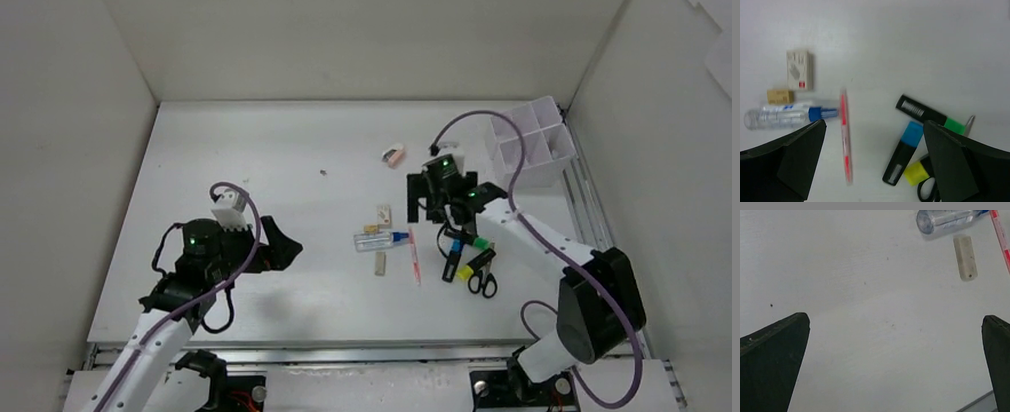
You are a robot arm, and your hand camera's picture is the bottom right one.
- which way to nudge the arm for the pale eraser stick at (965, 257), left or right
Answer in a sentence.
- Compared with the jaws, the pale eraser stick at (965, 257) is off to the right.
